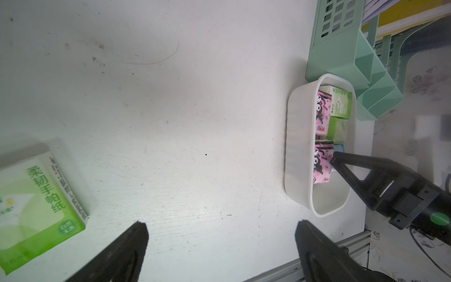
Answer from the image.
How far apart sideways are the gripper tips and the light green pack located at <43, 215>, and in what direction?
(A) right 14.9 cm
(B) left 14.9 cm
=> B
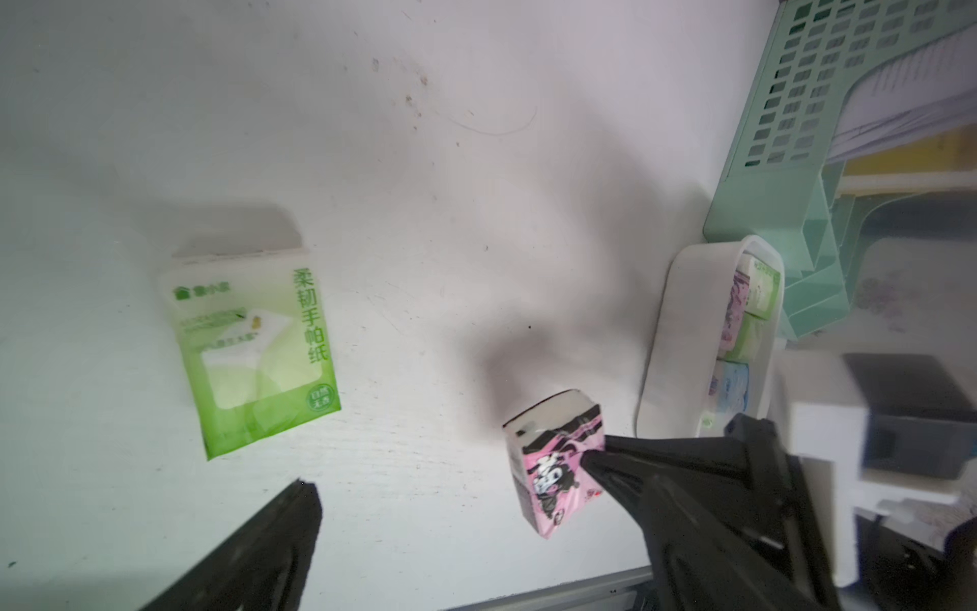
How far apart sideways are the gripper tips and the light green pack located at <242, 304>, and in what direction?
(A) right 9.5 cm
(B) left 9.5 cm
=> B
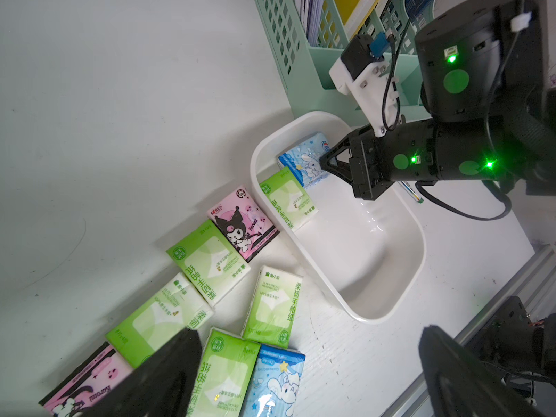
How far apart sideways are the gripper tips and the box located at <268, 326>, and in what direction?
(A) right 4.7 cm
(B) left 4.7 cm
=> B
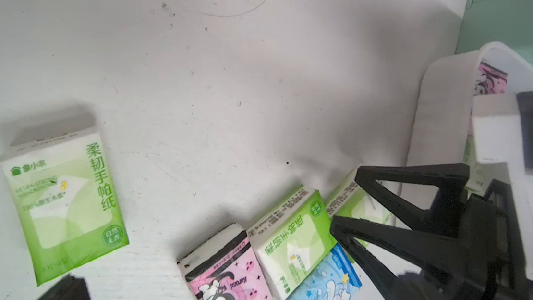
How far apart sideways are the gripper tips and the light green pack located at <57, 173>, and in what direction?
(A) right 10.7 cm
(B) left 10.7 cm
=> B
